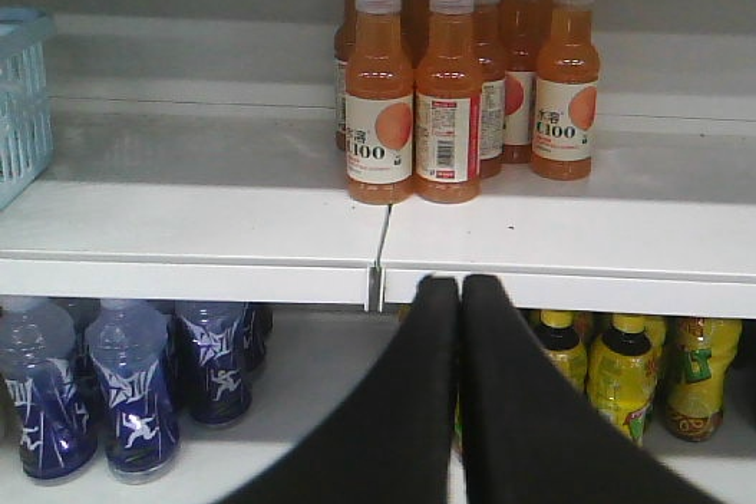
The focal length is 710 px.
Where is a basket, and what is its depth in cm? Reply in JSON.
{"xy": [26, 147], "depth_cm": 65.5}
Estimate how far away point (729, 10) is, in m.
0.83
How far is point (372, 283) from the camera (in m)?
0.57
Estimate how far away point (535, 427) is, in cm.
7.4
